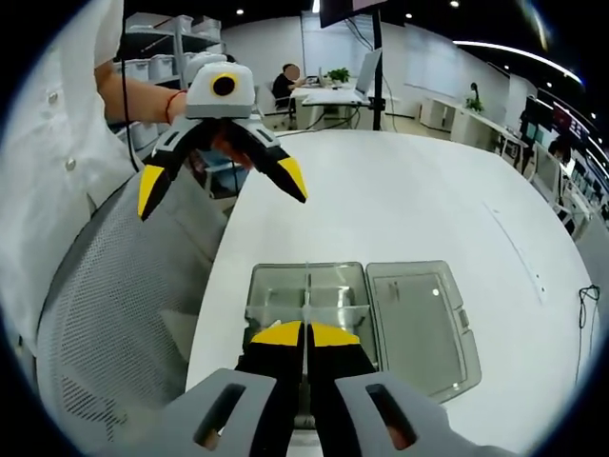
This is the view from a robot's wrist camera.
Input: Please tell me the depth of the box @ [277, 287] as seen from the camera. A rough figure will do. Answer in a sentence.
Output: From the lens, the box @ [277, 287] is about 0.22 metres away.
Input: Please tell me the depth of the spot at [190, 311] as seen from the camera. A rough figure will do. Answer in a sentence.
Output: From the lens, the spot at [190, 311] is about 0.24 metres away.
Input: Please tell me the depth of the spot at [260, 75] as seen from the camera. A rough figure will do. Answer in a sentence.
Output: From the lens, the spot at [260, 75] is about 3.55 metres away.
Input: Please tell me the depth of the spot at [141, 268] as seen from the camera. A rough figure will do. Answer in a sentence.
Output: From the lens, the spot at [141, 268] is about 0.19 metres away.
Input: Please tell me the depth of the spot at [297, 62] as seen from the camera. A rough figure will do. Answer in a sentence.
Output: From the lens, the spot at [297, 62] is about 3.31 metres away.
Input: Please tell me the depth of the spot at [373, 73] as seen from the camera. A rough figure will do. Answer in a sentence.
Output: From the lens, the spot at [373, 73] is about 0.55 metres away.
